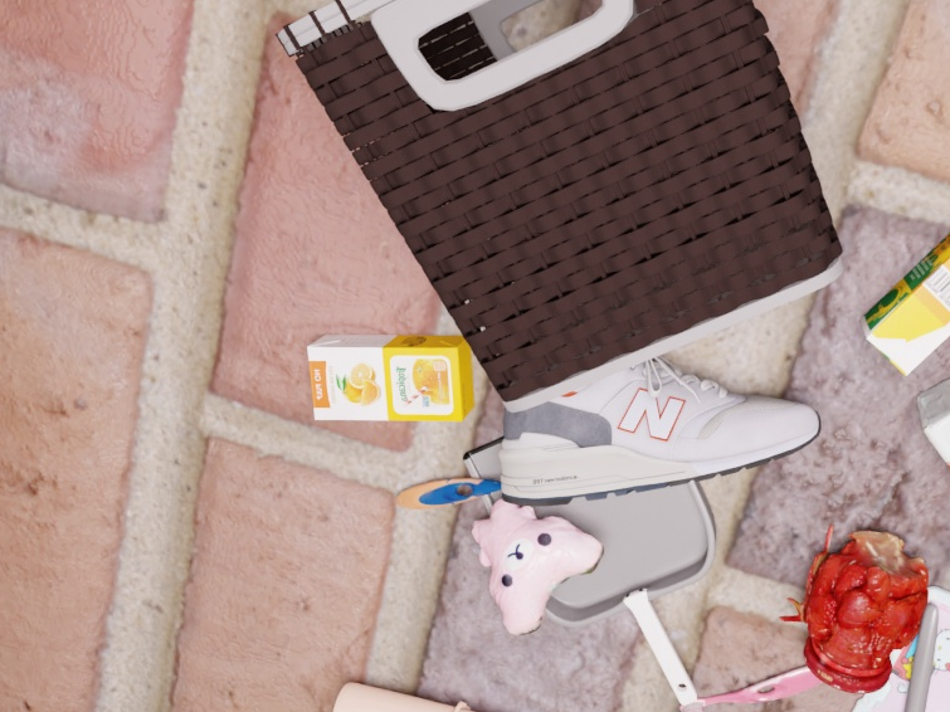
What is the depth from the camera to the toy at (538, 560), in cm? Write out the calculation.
Edges: (596, 538), (507, 631)
Physical size parallel to the image plane ≈ 9.9 cm
Size in the image = √((596 - 507)² + (631 - 538)²) = 129 px
Focal length ≈ 1150 px
Depth = focal length × physical size / size in the image = 1150 × 9.9 / 129 = 88.3 cm
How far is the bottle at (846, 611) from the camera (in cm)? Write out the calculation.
Edges: (900, 538), (819, 680)
Physical size parallel to the image plane ≈ 12.5 cm
Size in the image = √((900 - 819)² + (680 - 538)²) = 163 px
Depth = focal length × physical size / size in the image = 1150 × 12.5 / 163 = 88.2 cm
